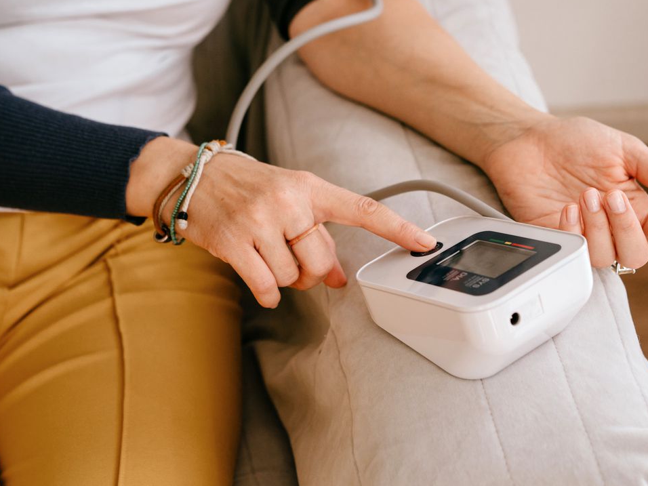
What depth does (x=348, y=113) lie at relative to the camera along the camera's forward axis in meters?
0.79

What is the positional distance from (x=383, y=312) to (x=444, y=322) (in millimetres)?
73

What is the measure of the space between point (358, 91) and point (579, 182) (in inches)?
10.8

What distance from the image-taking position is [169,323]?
2.39 ft

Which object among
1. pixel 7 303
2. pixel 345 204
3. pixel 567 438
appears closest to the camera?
pixel 567 438

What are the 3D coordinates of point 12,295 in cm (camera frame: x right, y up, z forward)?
(-31, -5, 74)

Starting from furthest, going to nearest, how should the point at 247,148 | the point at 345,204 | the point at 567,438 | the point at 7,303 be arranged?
the point at 247,148
the point at 7,303
the point at 345,204
the point at 567,438

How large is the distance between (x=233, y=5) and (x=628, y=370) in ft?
2.62

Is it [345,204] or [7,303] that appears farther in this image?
[7,303]

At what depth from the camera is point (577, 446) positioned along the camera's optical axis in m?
0.47

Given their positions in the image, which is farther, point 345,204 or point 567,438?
point 345,204

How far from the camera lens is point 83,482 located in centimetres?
61

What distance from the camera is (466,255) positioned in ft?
1.79

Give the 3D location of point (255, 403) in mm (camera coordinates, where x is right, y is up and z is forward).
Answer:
(-73, -171, 789)

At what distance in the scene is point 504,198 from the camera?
660mm

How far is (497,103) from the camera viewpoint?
2.31 feet

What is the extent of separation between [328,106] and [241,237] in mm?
274

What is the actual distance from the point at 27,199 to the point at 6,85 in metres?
0.17

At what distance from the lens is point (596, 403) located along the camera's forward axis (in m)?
0.49

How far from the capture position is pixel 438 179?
685 millimetres

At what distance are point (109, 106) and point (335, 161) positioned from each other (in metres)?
0.28

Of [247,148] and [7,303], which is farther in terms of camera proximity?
[247,148]

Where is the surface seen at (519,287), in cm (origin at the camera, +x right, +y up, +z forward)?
(13, -3, 48)
